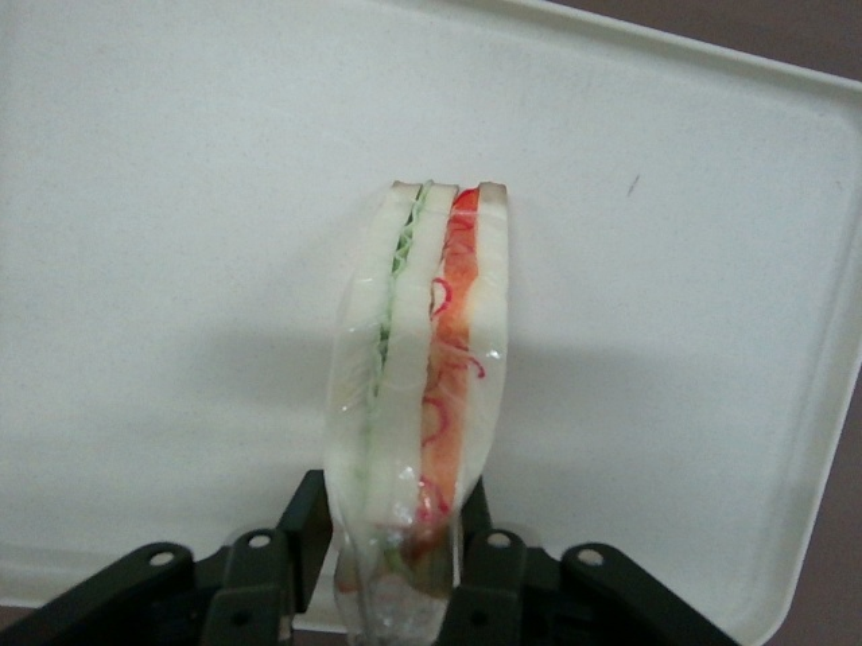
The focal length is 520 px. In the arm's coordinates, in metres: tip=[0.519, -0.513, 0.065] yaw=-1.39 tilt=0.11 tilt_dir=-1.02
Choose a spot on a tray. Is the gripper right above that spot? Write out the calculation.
Tray: pixel (202, 154)
Going straight down, the gripper lands at: (395, 497)
Error right in the image: about -0.069 m
Error up in the image: about 0.115 m
Image right, in the arm's axes = (cos(yaw), sin(yaw)) = (cos(-1.39), sin(-1.39)) = (0.180, -0.984)
Image up, in the arm's axes = (-sin(yaw), cos(yaw)) = (0.984, 0.180)
Move = error right * image right + error up * image up = -0.069 * (0.180, -0.984) + 0.115 * (0.984, 0.180) = (0.101, 0.089) m
Target = tip + move = (0.519, -0.513) + (0.101, 0.089) = (0.620, -0.424) m
Length of the move = sqrt(0.101^2 + 0.089^2) = 0.135 m
Lined up (within 0.02 m)? 0.135 >= 0.02, so no
